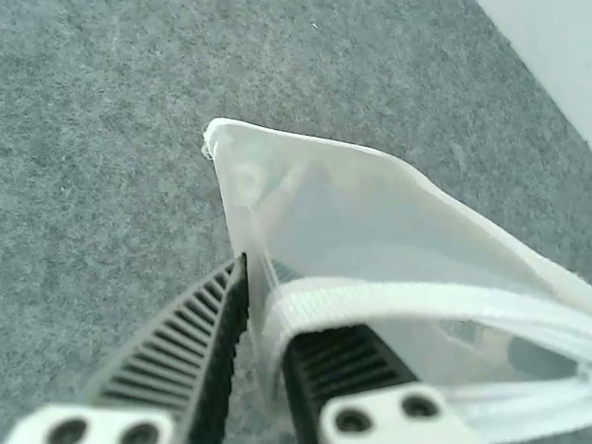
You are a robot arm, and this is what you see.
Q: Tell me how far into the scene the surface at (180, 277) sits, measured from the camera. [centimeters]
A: 26.1 centimeters.
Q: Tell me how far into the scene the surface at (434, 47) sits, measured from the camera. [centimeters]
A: 37.7 centimeters.
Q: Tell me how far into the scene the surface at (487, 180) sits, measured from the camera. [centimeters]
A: 37.4 centimeters.
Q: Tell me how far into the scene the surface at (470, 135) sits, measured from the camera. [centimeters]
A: 37.5 centimeters.
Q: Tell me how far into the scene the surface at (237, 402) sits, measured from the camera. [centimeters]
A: 26.1 centimeters.
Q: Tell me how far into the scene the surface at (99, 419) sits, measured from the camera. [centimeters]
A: 7.2 centimeters.
